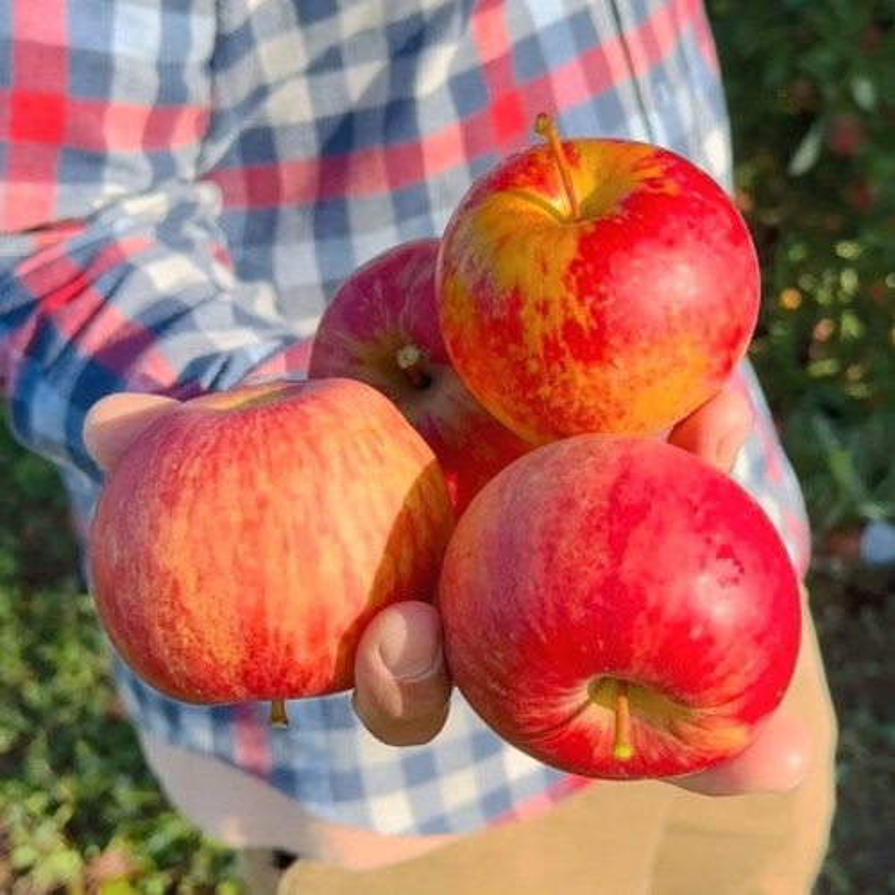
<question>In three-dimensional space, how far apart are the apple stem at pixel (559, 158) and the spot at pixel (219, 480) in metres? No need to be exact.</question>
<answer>Roughly 0.10m</answer>
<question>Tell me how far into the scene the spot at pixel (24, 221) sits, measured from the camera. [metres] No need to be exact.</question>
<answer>Roughly 0.57m</answer>
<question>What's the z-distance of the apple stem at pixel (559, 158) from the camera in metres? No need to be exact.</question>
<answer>Roughly 0.47m</answer>
